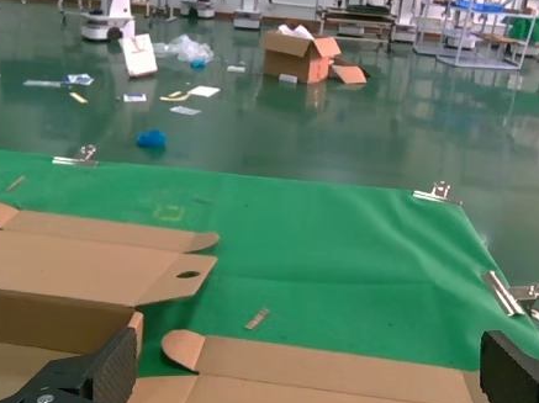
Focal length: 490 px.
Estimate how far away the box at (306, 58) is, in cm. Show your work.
Real size ≈ 60.9 cm
Opposite edges: (266, 54), (330, 61)
Size in the image = √((330 − 266)² + (61 − 54)²) = 64 px
Distance = focal length × real size / size in the image = 490 × 60.9 / 64 = 466.3 cm
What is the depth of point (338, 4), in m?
6.848
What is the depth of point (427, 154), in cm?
311.4
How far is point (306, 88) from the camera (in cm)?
435.9
